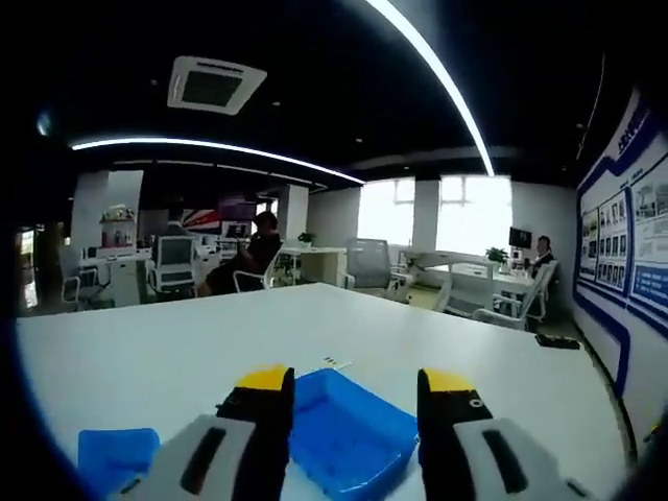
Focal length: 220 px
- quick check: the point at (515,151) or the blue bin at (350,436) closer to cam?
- The blue bin at (350,436) is in front.
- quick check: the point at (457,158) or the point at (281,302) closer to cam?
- The point at (281,302) is in front.
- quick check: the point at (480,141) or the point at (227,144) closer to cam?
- The point at (480,141) is in front.
